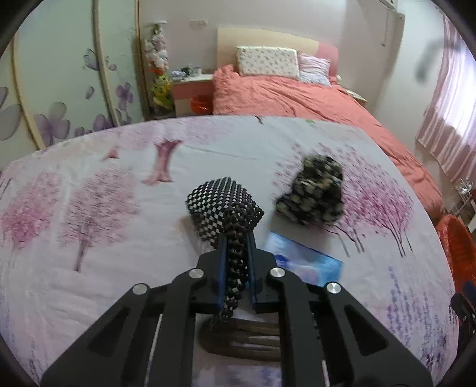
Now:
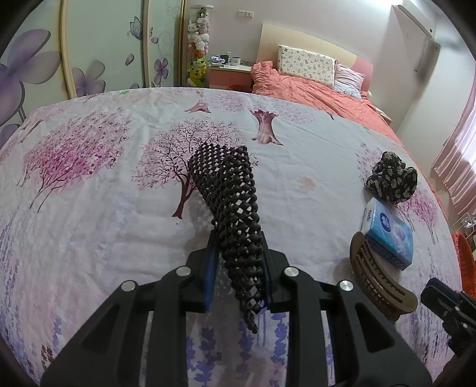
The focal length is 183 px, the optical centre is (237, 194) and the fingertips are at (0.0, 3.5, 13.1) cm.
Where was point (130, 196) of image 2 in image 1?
[54, 254]
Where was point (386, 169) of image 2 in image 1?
[295, 187]
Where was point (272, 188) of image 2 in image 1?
[142, 239]
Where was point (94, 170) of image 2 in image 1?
[38, 233]
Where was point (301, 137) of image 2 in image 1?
[199, 162]
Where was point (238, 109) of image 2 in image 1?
[143, 146]
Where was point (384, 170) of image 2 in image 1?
[294, 188]
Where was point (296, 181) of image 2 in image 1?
[170, 226]
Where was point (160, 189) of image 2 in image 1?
[69, 248]
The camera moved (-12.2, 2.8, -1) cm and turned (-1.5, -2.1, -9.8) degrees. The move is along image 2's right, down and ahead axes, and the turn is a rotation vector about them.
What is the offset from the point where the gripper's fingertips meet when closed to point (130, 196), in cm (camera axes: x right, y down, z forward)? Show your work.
Match in image 1: (54, 254)
Lens distortion: too large to triangulate
Depth ≈ 14.1 cm
Right of the camera ≈ -9.3 cm
Down from the camera ≈ 0.1 cm
Offset = (right, down, depth) - fingertips = (-9.3, 0.1, 14.1) - (0.0, 3.5, 13.1) = (-9.3, -3.4, 1.0) cm
Between the fingers? no
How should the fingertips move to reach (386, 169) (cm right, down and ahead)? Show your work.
Match in image 1: (295, 187)
Lens distortion: too large to triangulate
Depth ≈ 16.6 cm
Right of the camera ≈ 18.1 cm
Down from the camera ≈ -3.0 cm
Offset = (right, down, depth) - fingertips = (18.1, -3.0, 16.6) - (0.0, 3.5, 13.1) = (18.1, -6.5, 3.5) cm
Between the fingers? no
